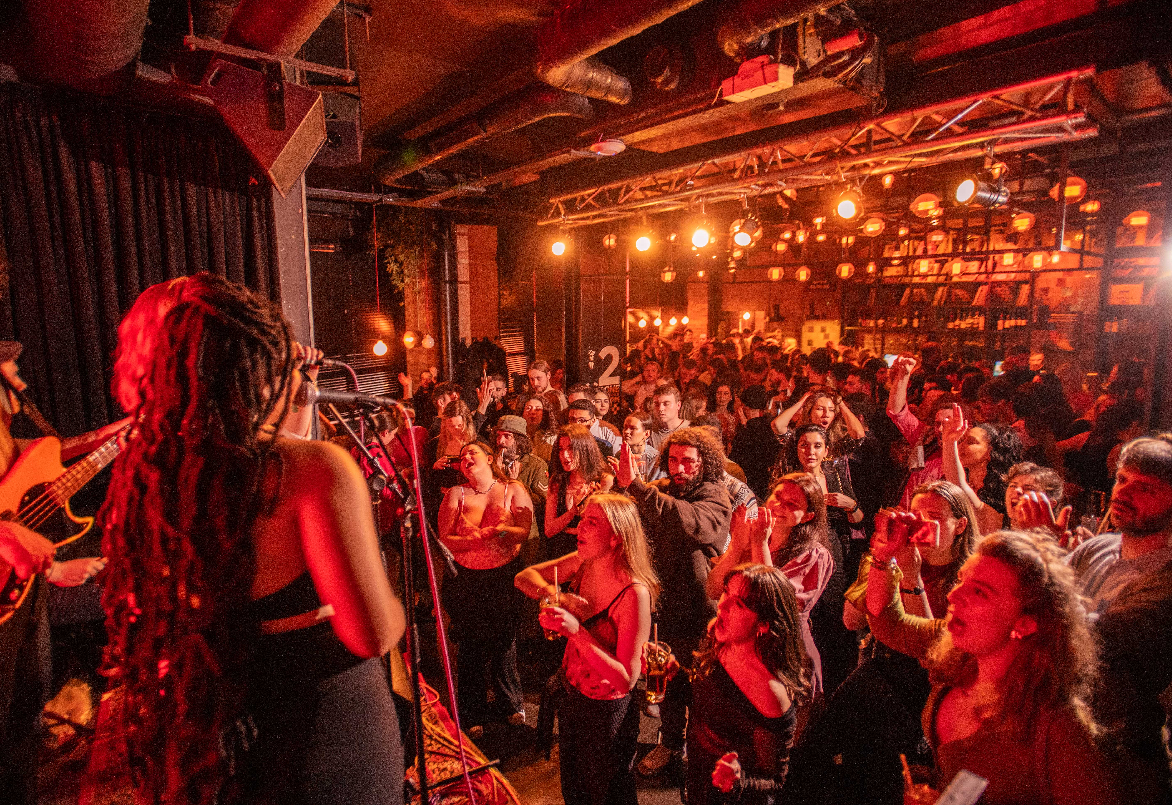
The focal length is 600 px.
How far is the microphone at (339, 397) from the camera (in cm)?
147.6
